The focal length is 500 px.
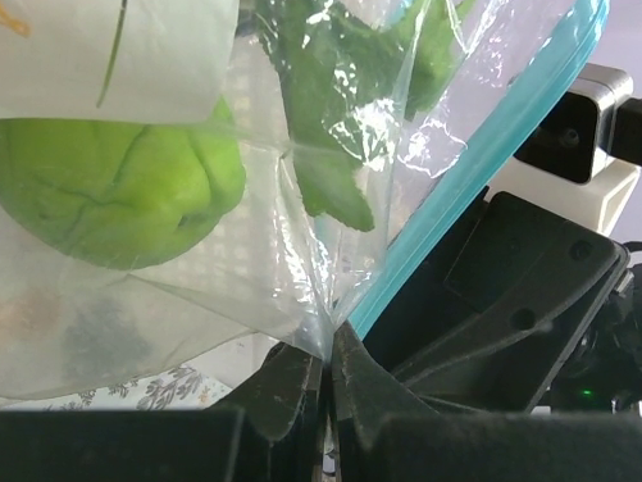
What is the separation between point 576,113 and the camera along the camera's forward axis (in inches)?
7.67

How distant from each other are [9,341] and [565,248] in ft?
0.800

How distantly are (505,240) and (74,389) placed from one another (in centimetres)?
23.3

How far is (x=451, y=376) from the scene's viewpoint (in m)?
0.173

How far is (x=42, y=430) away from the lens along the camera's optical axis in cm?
3.3

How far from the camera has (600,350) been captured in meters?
0.258

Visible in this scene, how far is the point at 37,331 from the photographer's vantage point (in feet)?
0.805

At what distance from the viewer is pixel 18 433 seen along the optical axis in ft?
0.107

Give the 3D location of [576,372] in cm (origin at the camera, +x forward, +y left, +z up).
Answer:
(25.8, -13.5, -6.9)

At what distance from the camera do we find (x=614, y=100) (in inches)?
7.45

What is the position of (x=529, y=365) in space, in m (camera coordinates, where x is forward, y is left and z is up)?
(0.183, -0.078, -0.046)

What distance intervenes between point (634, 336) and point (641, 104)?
0.114 meters

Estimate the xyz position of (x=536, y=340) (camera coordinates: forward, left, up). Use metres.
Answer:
(0.184, -0.081, -0.037)

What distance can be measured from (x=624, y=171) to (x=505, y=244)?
0.059 meters

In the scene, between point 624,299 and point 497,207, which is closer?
point 497,207

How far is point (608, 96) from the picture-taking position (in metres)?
0.187

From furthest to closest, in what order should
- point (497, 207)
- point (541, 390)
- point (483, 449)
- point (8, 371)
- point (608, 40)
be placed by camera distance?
point (608, 40), point (8, 371), point (497, 207), point (541, 390), point (483, 449)

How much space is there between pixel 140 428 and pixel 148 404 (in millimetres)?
339

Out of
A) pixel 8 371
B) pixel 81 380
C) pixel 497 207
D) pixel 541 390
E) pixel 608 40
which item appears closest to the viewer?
pixel 541 390

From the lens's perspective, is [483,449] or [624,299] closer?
[483,449]

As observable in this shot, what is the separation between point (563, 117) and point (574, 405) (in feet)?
0.580

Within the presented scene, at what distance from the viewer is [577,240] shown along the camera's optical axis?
0.599ft

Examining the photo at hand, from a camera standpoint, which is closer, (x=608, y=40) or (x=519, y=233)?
(x=519, y=233)
